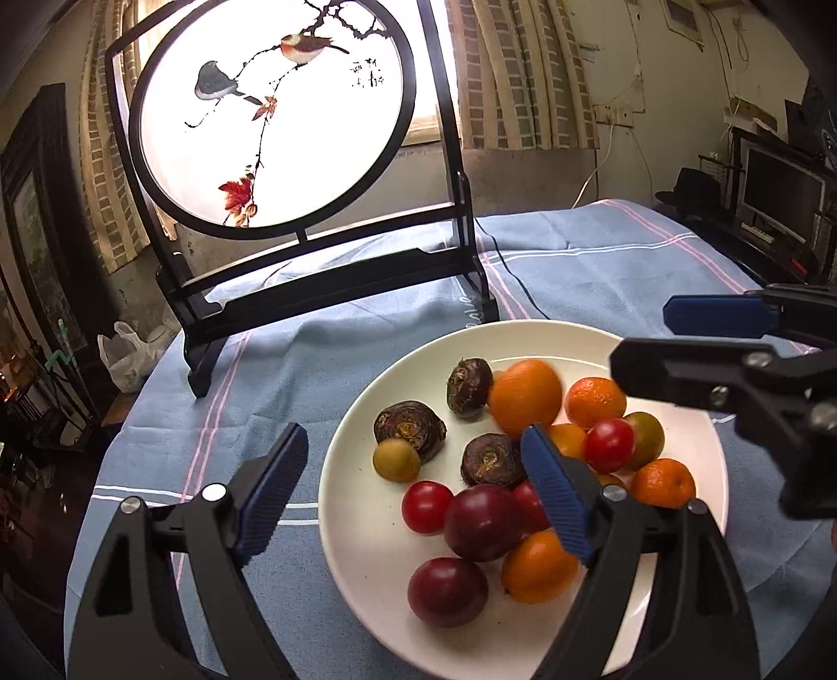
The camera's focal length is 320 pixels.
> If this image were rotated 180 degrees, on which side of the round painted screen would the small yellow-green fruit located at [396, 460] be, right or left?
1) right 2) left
2)
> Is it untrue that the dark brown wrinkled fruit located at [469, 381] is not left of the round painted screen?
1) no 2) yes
1)
